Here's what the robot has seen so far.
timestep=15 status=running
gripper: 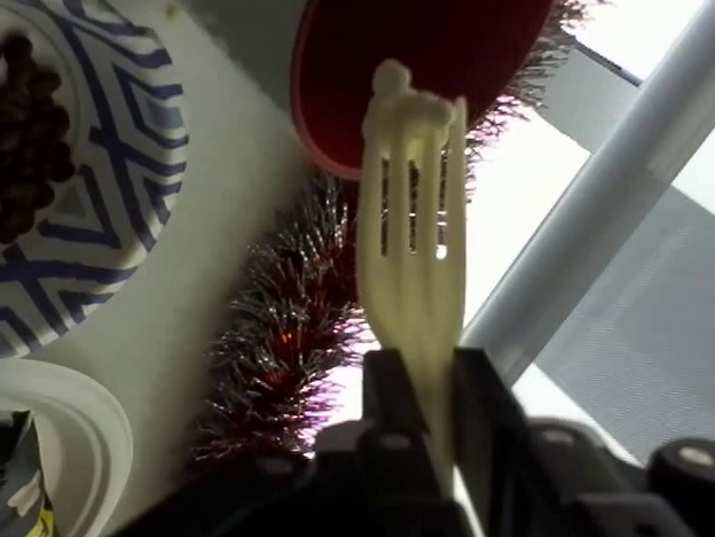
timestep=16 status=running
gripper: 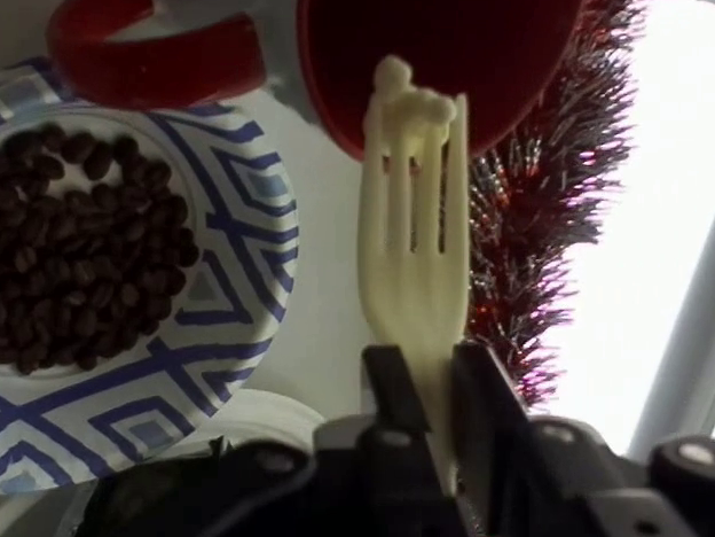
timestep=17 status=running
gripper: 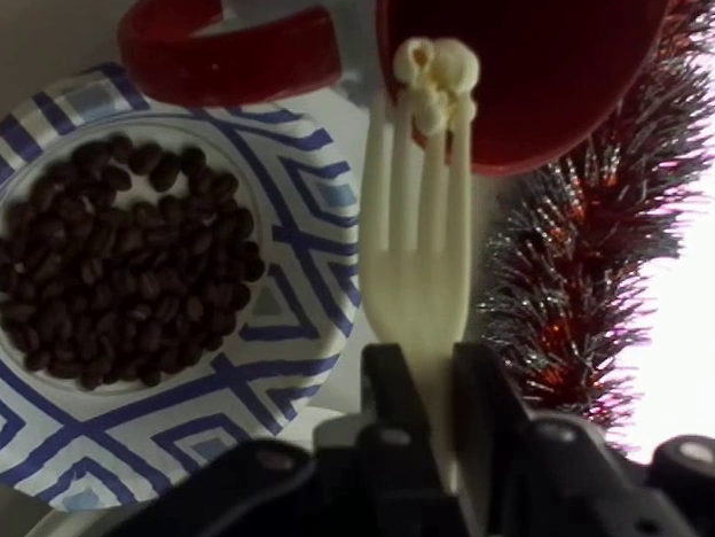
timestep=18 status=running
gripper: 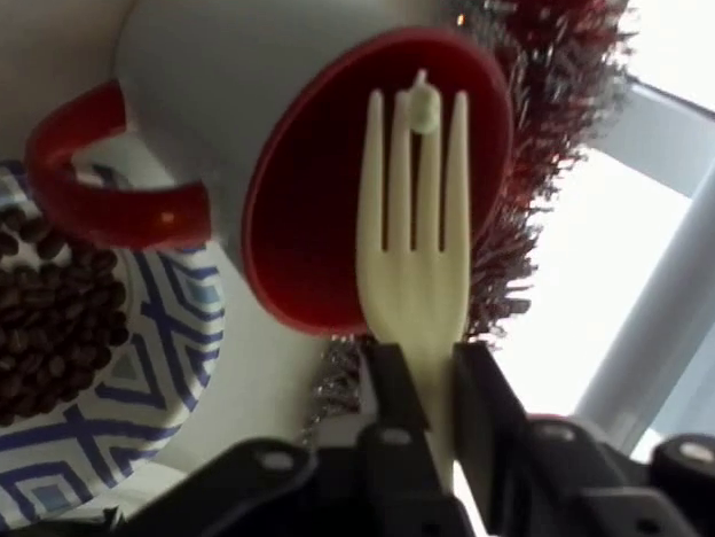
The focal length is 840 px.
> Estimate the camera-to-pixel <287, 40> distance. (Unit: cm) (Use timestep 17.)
approx. 18.1 centimeters
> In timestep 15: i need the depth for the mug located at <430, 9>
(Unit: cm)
approx. 24.5 centimeters
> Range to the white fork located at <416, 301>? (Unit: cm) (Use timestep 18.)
approx. 17.1 centimeters
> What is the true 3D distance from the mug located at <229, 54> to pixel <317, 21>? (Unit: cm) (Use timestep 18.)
approx. 2.6 centimeters
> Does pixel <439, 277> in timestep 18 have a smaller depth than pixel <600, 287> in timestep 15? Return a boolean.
true
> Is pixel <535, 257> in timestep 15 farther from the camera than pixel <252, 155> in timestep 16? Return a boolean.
true
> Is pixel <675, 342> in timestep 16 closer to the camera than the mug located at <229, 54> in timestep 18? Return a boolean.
false
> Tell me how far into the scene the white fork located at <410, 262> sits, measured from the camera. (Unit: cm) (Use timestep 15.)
approx. 17.5 centimeters
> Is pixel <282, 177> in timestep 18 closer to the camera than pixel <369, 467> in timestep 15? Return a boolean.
false
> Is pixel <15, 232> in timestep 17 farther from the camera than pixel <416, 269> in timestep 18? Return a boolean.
true
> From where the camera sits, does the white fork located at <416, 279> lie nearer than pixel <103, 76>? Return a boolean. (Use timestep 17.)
true
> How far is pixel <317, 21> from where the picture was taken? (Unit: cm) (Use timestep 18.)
approx. 21.1 centimeters
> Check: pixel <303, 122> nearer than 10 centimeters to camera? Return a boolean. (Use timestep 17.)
false
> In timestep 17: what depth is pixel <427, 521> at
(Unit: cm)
approx. 9.9 centimeters
